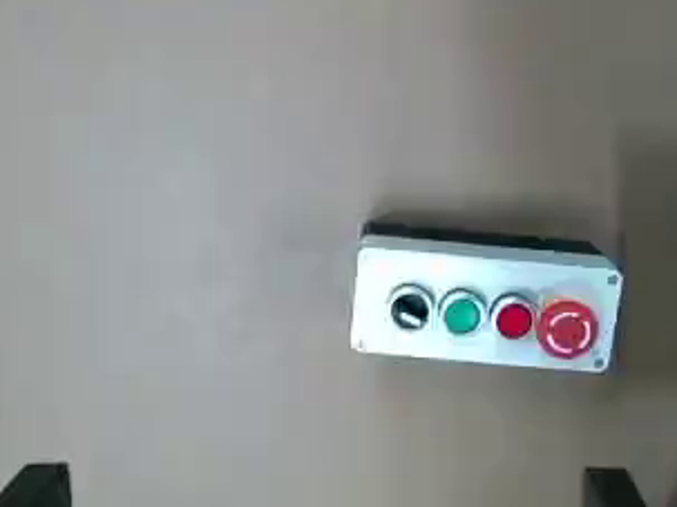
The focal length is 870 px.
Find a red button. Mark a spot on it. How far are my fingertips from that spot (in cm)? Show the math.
Where the fingertips would meet: at (333, 481), depth ≈ 15.6 cm
Red button: at (566, 322), depth ≈ 54.4 cm
Ahead = object depth - fingertip depth = 54.4 - 15.6 = 38.8 cm
Right of the fingertips ≈ 12.6 cm
Down from the fingertips ≈ 2.6 cm
Total distance = √(ahead² + right² + down²) = √(38.8² + 12.6² + 2.6²) = 40.9 cm
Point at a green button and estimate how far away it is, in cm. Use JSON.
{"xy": [461, 316], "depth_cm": 55.0}
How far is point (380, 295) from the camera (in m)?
0.558
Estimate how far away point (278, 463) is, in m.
0.657
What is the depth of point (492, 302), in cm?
55.5
